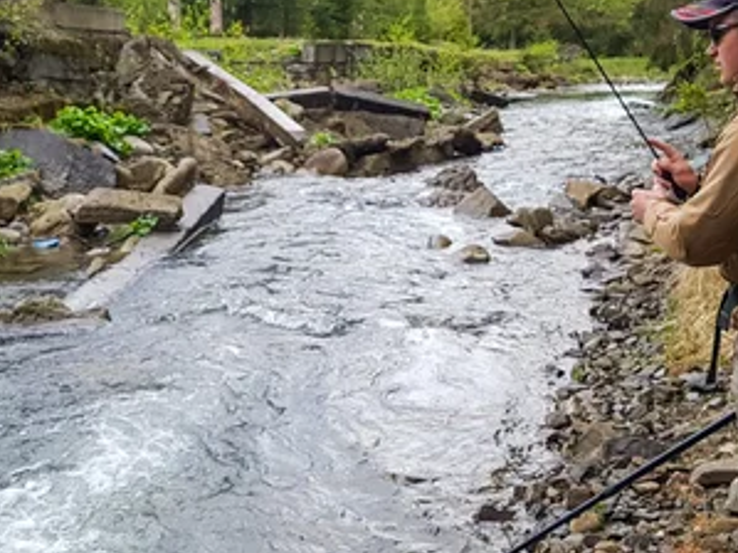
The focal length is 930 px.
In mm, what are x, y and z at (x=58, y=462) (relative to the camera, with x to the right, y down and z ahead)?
(-1872, 1121, 5418)

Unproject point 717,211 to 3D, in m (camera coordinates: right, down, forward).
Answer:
(0.97, -0.18, 2.72)

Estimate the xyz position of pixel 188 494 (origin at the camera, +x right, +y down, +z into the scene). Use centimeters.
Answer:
(-102, 123, 512)

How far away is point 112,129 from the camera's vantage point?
51.5ft

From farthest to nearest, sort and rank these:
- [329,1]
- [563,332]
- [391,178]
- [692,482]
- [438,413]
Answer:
[329,1] > [391,178] > [563,332] > [438,413] > [692,482]

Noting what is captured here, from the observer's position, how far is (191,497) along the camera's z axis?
5.09 m

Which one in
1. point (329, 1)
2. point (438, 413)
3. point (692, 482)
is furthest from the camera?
point (329, 1)

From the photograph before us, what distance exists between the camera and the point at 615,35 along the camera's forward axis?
55.7 m

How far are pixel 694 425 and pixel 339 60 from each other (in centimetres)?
2770

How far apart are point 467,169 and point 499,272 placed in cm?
683

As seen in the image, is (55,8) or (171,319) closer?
(171,319)

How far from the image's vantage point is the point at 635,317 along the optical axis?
7.91 metres

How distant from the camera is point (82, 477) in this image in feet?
17.2

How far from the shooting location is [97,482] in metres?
5.18

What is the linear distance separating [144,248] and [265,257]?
144 centimetres

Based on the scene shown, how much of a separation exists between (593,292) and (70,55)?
40.8ft

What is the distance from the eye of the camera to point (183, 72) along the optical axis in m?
19.6

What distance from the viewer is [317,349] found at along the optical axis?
778cm

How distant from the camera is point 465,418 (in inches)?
248

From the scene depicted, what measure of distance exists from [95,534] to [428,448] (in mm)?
2180

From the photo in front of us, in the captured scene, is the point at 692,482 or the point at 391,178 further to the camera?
the point at 391,178

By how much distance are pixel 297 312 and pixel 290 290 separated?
819mm

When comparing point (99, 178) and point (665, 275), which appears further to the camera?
point (99, 178)
